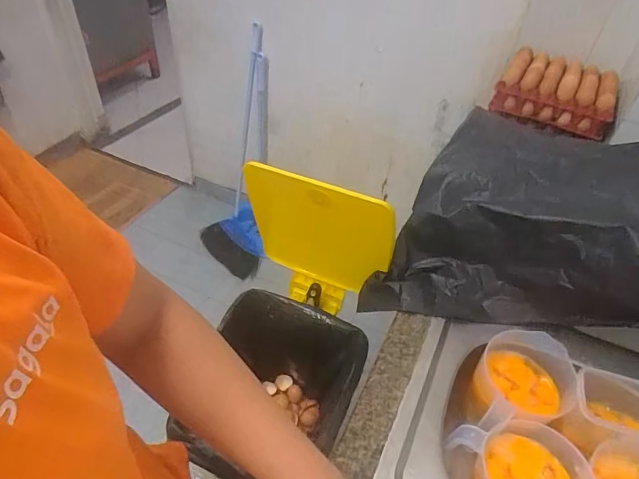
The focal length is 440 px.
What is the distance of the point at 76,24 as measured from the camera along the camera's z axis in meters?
2.18

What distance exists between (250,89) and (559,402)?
161.0 centimetres

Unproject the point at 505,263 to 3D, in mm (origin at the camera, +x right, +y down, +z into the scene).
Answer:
(355, 46, 836)

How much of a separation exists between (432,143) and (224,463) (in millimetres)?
1286

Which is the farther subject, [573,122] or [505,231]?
[573,122]

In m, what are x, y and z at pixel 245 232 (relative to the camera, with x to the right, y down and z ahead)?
(-0.339, -0.033, 1.992)

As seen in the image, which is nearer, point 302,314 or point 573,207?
point 573,207

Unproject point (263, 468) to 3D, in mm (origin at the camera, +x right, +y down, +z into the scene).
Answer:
(-51, 206, 393)

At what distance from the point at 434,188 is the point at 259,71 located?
112.5cm

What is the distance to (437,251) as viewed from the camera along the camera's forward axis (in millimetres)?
894

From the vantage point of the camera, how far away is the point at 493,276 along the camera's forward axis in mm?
861

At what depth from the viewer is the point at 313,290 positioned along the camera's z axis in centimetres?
104.3

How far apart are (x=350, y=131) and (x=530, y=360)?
127.6cm

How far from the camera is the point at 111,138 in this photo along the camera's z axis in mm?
2402

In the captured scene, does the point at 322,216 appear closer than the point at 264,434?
No

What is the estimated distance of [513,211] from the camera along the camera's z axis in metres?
0.80

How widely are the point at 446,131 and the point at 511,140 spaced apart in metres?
0.74

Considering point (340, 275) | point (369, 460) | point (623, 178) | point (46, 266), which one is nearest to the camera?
point (46, 266)

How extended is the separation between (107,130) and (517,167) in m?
2.30

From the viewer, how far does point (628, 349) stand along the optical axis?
2.650 ft

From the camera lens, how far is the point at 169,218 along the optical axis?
2.38 metres

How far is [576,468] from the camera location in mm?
642

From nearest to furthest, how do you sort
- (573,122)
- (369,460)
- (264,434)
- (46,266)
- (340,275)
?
1. (46,266)
2. (264,434)
3. (369,460)
4. (340,275)
5. (573,122)
